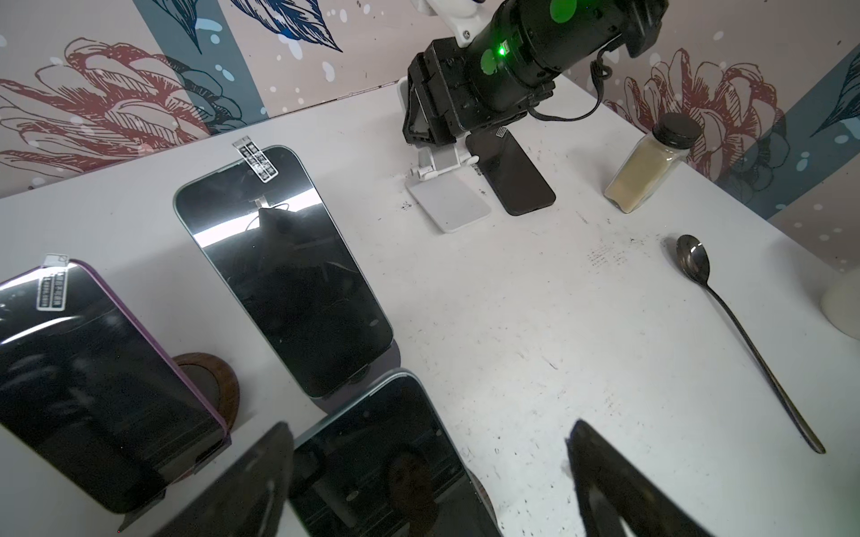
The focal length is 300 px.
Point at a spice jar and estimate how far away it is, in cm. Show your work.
Position in the image: (651, 163)
Opposite edges: (635, 146), (669, 175)
Span in the image = sqrt((669 - 635)**2 + (175 - 146)**2) = 45 px
Physical span ~ 4.9 cm
Depth = focal length * physical span / span in the image = 300 * 4.9 / 45 = 32.7 cm
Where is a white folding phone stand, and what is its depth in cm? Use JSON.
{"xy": [449, 203], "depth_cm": 38.5}
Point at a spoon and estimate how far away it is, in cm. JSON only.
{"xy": [745, 335], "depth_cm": 30.9}
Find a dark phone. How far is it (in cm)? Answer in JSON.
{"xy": [387, 455], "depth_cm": 14.1}
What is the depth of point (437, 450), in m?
0.149
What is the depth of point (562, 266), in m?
0.348
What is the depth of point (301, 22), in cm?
43.4
